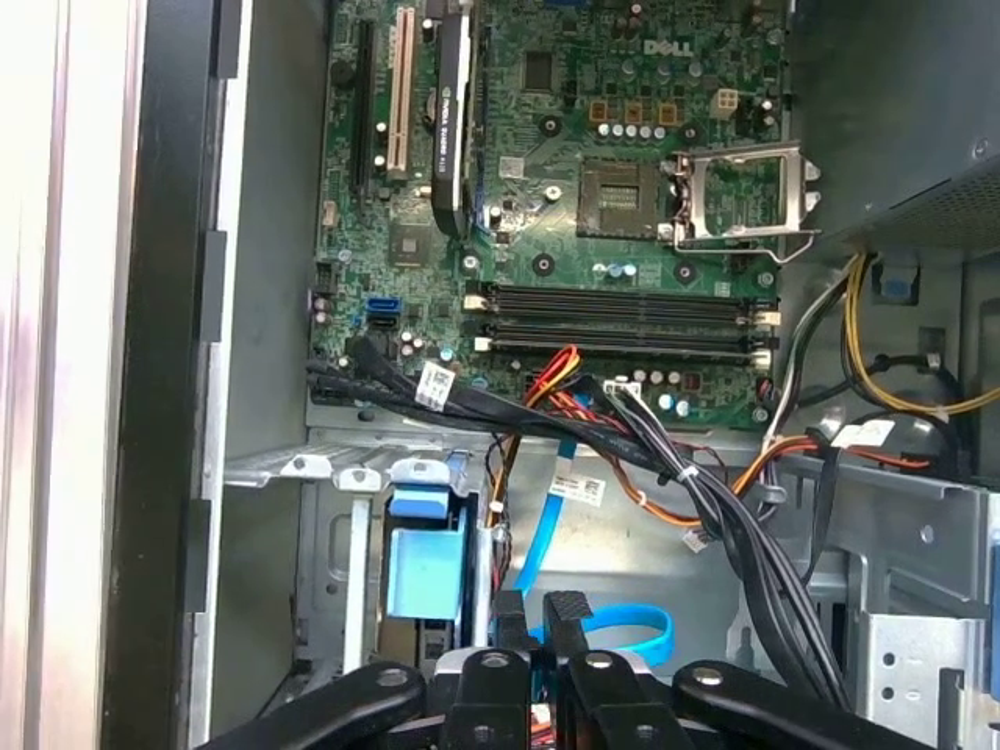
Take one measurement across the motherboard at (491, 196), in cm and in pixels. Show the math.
Physical size ≈ 24.2 cm
Endpoints: (322, 185), (786, 217)
Apparent size = √((786 - 322)² + (217 - 185)²) = 465 px
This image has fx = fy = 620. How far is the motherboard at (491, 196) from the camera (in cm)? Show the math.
Depth = focal length · physical size / apparent size = 620 · 24.2 / 465 = 32.3 cm
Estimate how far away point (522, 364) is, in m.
0.324
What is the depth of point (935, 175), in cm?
22.3
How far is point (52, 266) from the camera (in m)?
0.346
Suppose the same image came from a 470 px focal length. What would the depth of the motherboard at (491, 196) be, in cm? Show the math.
Depth = focal length · physical size / apparent size = 470 · 24.2 / 465 = 24.5 cm
